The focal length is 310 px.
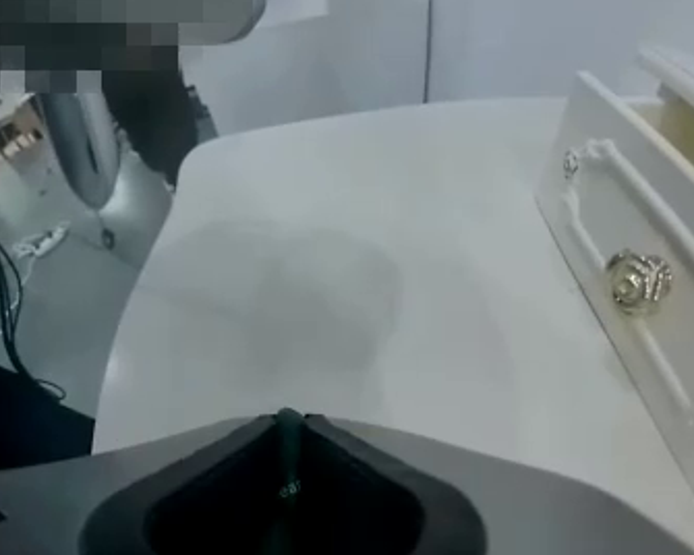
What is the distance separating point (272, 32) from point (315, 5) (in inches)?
4.81

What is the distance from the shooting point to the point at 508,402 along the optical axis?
0.370 ft

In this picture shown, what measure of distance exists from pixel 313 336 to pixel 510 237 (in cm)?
11.4

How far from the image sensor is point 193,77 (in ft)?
2.241

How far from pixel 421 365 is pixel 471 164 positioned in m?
0.142

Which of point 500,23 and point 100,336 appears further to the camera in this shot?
point 100,336

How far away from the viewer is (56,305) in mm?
1043

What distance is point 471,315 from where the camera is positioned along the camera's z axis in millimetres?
136

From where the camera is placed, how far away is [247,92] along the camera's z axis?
73.3 centimetres

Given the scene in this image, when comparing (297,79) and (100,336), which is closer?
(297,79)

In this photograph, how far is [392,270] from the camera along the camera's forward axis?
0.153m

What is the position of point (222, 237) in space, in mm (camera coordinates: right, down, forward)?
(-73, -24, 175)

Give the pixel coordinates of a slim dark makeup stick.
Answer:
(280, 527)

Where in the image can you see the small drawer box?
[688,299]

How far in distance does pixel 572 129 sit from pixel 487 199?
0.200ft

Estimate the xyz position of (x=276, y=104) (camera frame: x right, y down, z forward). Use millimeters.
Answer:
(-180, -473, 770)

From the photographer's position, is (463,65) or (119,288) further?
(119,288)

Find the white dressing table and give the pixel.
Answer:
(307, 288)

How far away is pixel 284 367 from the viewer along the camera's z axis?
12.7cm

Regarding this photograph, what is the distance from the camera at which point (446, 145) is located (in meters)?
0.215
